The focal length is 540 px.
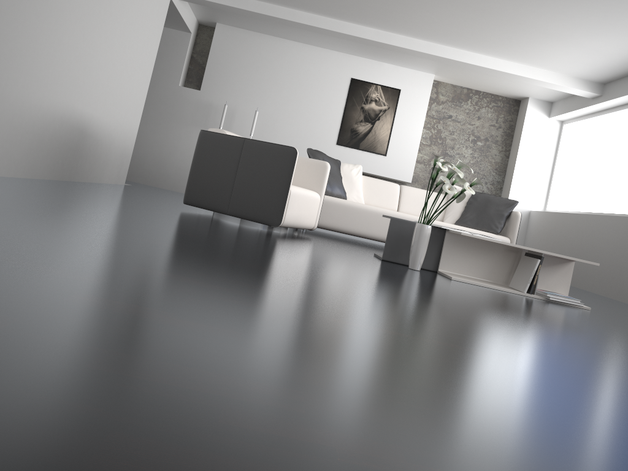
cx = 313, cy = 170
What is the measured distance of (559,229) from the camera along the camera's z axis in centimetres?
695

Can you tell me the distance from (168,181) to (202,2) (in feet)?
8.37

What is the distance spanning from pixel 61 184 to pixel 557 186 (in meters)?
6.64

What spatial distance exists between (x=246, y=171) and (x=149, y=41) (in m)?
2.66

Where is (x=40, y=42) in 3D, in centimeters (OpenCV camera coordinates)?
(-186, -87, 367)

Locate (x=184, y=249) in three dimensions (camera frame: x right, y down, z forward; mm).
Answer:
(-511, 310, 2129)

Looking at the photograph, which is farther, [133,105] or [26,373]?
[133,105]

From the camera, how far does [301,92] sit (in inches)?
308

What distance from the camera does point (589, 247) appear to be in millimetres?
6189

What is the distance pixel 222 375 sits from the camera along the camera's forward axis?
843 millimetres

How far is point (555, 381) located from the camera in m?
1.31

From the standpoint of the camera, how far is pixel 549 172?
26.0 ft

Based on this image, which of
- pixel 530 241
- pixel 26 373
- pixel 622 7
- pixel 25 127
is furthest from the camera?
pixel 530 241

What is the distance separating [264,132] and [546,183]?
419cm

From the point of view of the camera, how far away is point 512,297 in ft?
10.7

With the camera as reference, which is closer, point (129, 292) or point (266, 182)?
point (129, 292)

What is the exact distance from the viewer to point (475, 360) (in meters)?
1.34

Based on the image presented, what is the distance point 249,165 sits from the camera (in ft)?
13.5

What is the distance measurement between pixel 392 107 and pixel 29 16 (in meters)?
5.30

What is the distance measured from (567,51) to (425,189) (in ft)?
9.64

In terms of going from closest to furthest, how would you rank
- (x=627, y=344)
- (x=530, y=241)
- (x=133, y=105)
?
(x=627, y=344) → (x=133, y=105) → (x=530, y=241)

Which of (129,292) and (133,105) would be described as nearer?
(129,292)

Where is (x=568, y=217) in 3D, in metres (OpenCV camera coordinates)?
(3.20, 0.59, 6.80)
